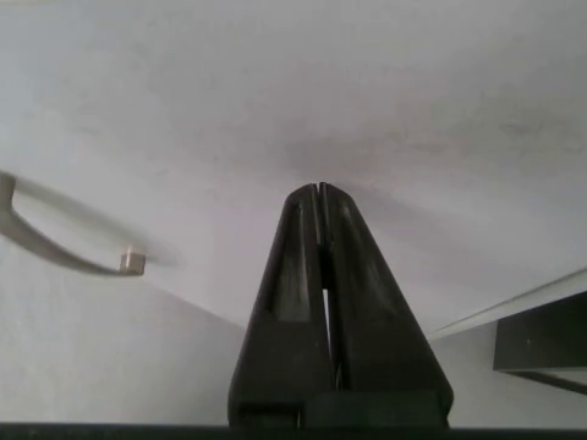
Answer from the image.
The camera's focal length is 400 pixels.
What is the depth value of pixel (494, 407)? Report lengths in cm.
Around 75.1 centimetres.
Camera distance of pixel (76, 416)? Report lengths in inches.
34.3 inches.
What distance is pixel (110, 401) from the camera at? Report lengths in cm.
89.8 centimetres.
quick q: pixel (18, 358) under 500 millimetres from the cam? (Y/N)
N
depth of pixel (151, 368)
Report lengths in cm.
The camera is 90.7 centimetres from pixel (151, 368).
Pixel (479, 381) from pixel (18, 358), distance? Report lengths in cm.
Somewhere around 104.0 centimetres.
